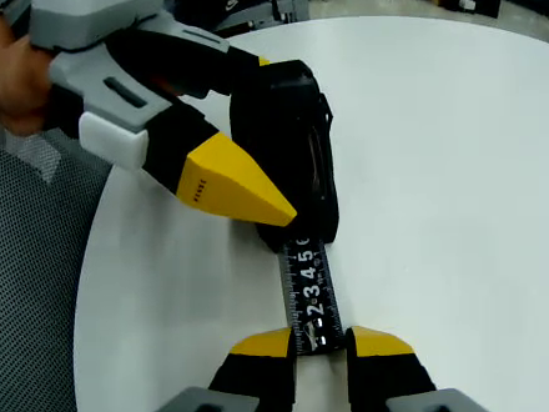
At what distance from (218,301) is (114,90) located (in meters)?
0.123

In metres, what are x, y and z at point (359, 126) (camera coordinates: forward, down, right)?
(0.203, -0.066, 0.069)

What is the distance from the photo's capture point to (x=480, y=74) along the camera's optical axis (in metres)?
0.230

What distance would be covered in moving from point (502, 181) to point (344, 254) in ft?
0.452

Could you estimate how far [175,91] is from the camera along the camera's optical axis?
6.28 inches

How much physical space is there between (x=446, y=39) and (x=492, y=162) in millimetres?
303

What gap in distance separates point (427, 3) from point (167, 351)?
4617 millimetres

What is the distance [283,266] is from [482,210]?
0.136 meters

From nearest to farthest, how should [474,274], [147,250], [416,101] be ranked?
[474,274] → [147,250] → [416,101]

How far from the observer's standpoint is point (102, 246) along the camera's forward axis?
19.2 cm

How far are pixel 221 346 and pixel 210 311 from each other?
0.022m

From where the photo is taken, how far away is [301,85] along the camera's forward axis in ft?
0.355

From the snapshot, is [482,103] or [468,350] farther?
[482,103]

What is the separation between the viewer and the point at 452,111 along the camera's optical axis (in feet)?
0.642

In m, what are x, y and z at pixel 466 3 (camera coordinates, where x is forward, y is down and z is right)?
(2.177, -3.029, 2.579)

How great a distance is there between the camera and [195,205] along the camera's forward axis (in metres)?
0.105

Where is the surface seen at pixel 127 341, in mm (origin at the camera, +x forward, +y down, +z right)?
(141, 88, -103)

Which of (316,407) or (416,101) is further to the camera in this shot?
(416,101)

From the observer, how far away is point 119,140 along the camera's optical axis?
0.086 m

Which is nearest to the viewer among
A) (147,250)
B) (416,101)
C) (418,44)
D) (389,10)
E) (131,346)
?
(131,346)

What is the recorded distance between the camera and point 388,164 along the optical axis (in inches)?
6.89

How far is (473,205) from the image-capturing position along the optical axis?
0.140 m
